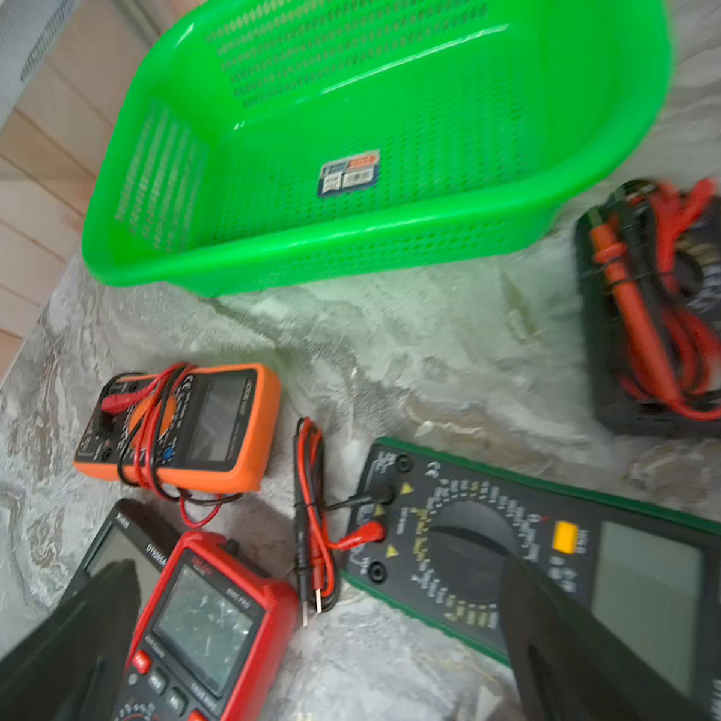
Q: To drag the red multimeter seen at x=205, y=629 away from the black multimeter seen at x=673, y=312, should I pull it leftward in the picture?
(A) no (B) yes
A: (B)
Q: To increase the gap between the black multimeter seen at x=673, y=312 and the red multimeter seen at x=205, y=629 by moving only the black multimeter seen at x=673, y=312, do I sweep it left or right in the image?
(A) right (B) left
A: (A)
Q: Suppose the green basket seen at x=593, y=173 gets bumped leftward in the photo. Does that move it toward the centre?
(A) yes (B) no
A: (A)
